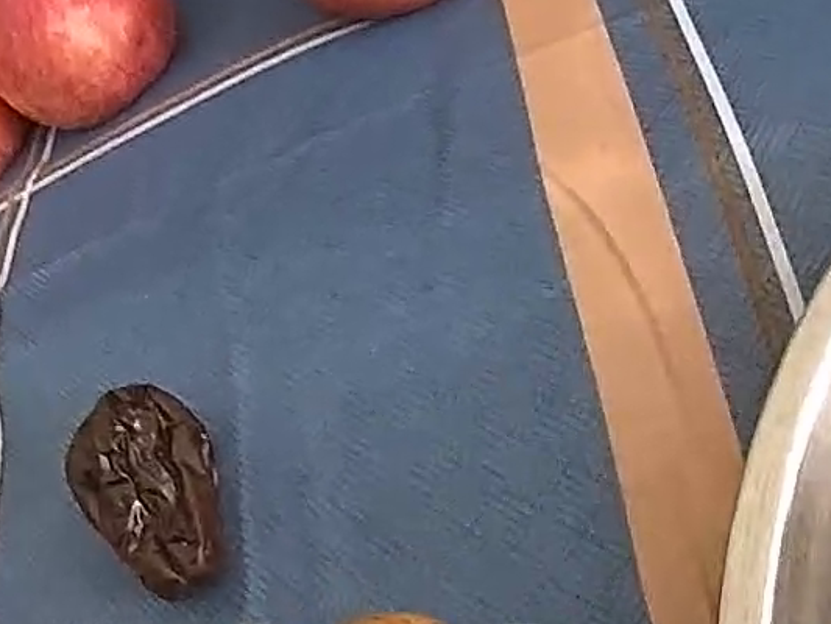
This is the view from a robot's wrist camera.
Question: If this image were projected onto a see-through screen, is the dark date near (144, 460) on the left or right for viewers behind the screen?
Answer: right

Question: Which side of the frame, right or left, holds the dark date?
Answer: left

